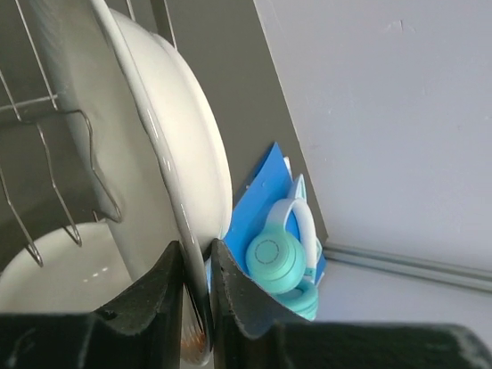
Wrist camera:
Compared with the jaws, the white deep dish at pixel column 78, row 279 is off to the left.
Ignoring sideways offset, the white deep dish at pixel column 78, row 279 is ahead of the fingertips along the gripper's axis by 4.9 cm.
